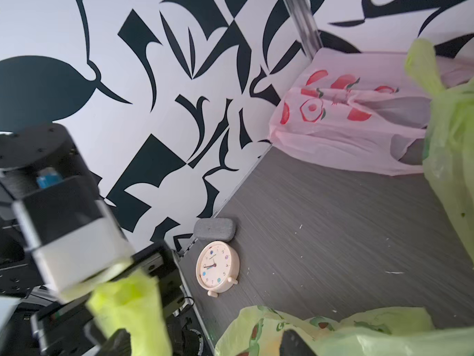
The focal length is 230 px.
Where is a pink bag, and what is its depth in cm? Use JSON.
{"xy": [349, 118], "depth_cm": 52.3}
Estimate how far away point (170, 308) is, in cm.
20.4
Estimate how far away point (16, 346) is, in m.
0.298
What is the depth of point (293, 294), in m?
0.478
